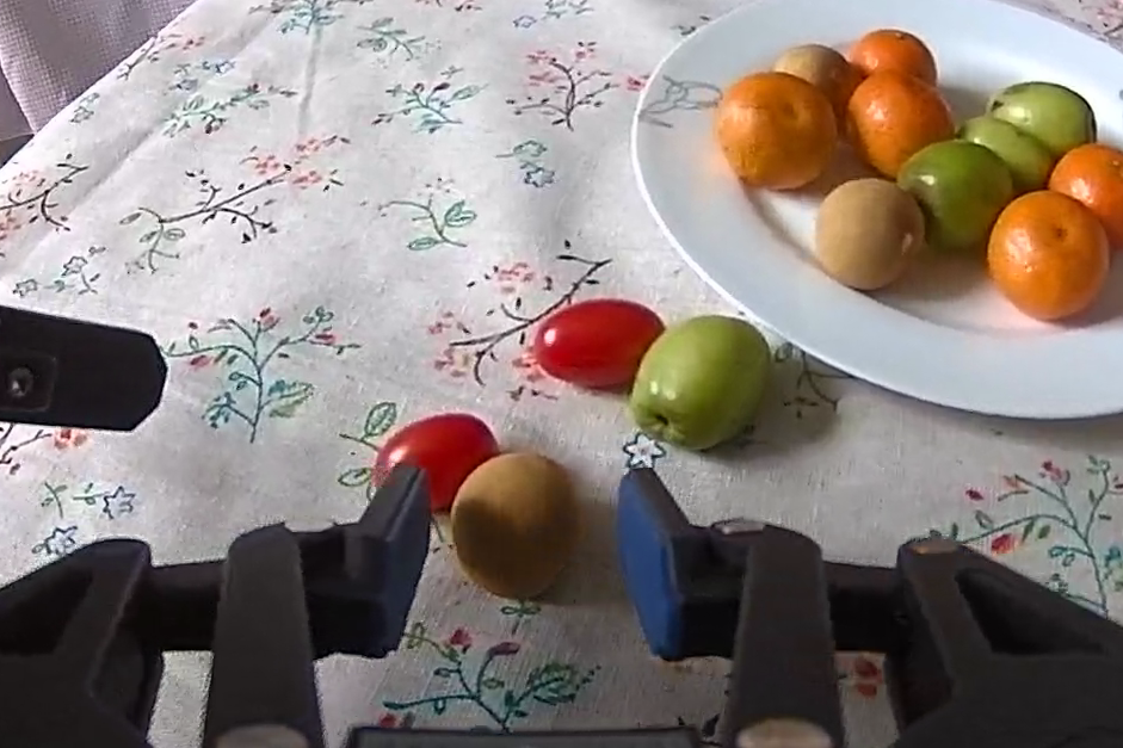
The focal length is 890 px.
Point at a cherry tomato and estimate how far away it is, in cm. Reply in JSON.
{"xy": [590, 344], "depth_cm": 20.3}
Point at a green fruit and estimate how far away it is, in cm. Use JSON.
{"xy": [702, 377], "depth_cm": 18.2}
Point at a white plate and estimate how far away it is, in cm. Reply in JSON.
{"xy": [941, 333], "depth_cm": 19.9}
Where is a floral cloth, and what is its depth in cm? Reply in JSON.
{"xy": [344, 183], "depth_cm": 28.5}
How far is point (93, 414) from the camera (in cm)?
13.5
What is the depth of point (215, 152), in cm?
30.9
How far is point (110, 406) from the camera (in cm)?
13.7
